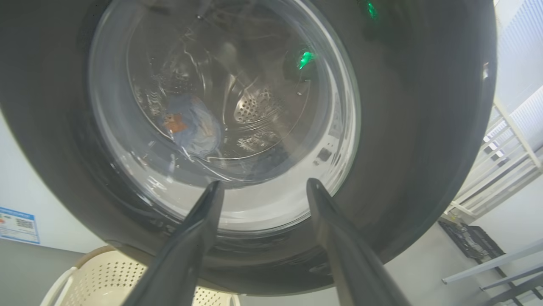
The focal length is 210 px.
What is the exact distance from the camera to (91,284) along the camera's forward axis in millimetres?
362
